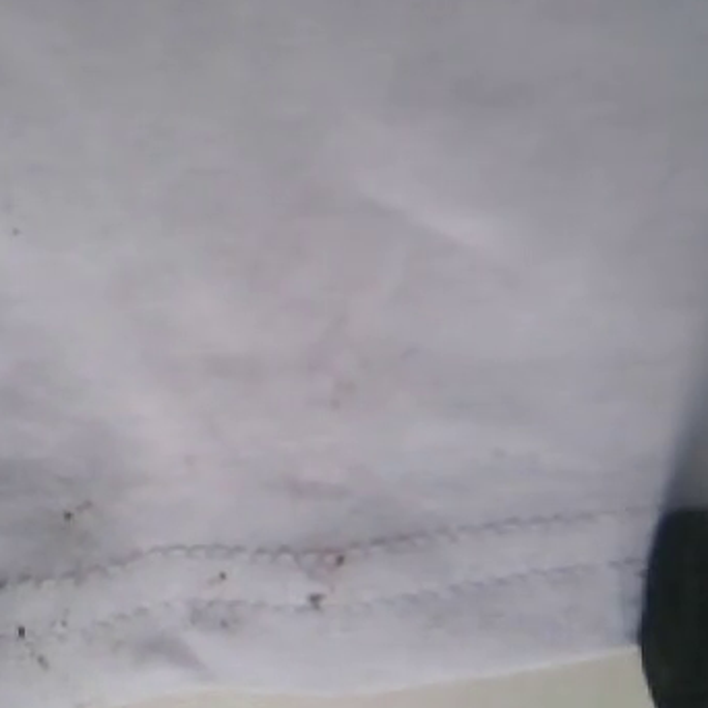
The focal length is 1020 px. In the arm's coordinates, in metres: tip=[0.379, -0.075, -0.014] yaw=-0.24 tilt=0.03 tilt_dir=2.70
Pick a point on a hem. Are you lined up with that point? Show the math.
Hem: pixel (245, 597)
Going straight down, the gripper lands at: (253, 592)
Gap right in the image ~ 0.000 m
Gap up in the image ~ 0.001 m
Image right, in the arm's axes = (cos(yaw), sin(yaw)) = (cos(-0.24), sin(-0.24)) = (0.971, -0.238)
Image up, in the arm's axes = (-sin(yaw), cos(yaw)) = (0.238, 0.971)
Move = gap right * image right + gap up * image up = 0.000 * (0.971, -0.238) + 0.001 * (0.238, 0.971) = (0.000, 0.001) m
Goal = tip + move = (0.379, -0.075) + (0.000, 0.001) = (0.379, -0.074) m
Length of the move = sqrt(0.000**2 + 0.001**2) = 0.001 m
Lined up (within 0.02 m)? 0.001 < 0.02, so yes
